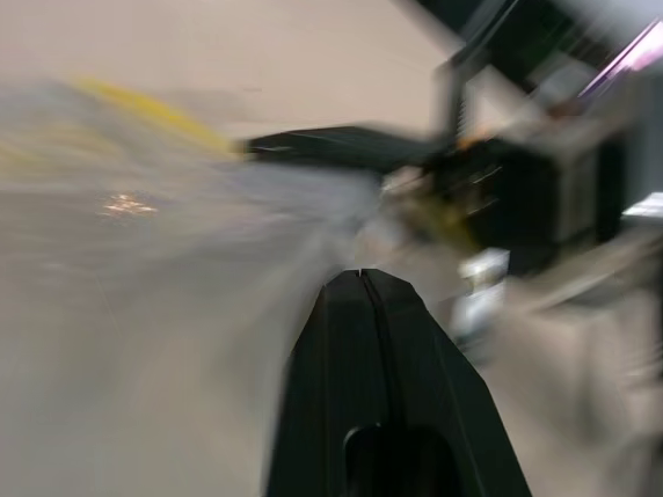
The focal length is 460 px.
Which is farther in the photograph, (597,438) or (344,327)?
(597,438)

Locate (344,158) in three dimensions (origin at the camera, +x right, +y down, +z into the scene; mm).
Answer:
(4, -29, 147)

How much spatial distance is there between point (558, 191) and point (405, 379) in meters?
0.102

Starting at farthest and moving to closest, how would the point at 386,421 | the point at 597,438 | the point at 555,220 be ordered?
the point at 597,438 → the point at 555,220 → the point at 386,421

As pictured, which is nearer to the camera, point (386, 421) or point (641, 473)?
point (386, 421)

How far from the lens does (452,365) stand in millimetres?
68

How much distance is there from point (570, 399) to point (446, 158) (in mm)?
194

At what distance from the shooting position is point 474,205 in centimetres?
15.7

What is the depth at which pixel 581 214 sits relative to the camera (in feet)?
0.446

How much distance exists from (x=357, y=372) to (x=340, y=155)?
3.72 inches

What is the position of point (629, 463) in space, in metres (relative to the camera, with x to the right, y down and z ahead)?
(0.170, 0.123, 0.268)

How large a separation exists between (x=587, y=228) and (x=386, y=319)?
9.1cm

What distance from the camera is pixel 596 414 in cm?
27.9

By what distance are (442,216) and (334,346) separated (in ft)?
0.347

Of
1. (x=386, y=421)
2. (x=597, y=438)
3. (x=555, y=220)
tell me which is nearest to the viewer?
(x=386, y=421)

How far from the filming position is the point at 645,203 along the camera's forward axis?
4.90 inches

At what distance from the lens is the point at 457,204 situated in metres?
0.160

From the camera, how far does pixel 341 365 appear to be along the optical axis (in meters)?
0.065

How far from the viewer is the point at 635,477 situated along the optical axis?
262 millimetres

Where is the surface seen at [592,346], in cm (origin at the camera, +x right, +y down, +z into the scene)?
(18.0, 6.8, 32.3)

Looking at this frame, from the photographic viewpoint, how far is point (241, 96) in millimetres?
281

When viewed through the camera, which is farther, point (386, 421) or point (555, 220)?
point (555, 220)

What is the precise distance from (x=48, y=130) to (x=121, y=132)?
28 mm
